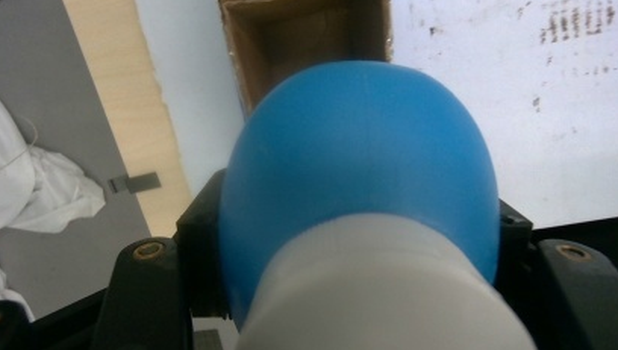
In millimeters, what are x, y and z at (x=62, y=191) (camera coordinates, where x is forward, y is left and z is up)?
(1089, 827, -56)

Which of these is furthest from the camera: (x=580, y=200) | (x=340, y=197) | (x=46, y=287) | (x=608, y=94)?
(x=46, y=287)

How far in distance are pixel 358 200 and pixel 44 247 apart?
154.0cm

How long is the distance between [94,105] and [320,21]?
98.0cm

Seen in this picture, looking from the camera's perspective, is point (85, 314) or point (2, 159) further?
point (2, 159)

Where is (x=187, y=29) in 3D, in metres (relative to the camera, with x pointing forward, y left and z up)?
(0.354, 0.132, 0.157)

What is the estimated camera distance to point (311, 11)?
1.057ft

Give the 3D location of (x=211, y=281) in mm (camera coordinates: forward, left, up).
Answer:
(91, 27, -30)

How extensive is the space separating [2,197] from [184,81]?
43.08 inches

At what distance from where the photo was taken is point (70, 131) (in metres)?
1.058

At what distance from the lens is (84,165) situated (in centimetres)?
109.7

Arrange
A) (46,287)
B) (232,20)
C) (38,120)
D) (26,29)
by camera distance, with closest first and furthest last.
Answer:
(232,20)
(26,29)
(38,120)
(46,287)

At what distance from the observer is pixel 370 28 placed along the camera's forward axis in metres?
0.241

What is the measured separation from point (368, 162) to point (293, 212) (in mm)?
21

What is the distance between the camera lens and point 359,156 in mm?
77

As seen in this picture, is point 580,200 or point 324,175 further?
point 580,200

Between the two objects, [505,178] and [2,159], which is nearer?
[505,178]

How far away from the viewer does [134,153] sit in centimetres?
41.2

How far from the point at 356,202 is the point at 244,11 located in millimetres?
195

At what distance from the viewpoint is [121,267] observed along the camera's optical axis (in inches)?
3.02

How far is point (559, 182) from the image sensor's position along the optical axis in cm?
39.9

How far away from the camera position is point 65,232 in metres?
1.190

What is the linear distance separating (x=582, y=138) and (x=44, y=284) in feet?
5.544
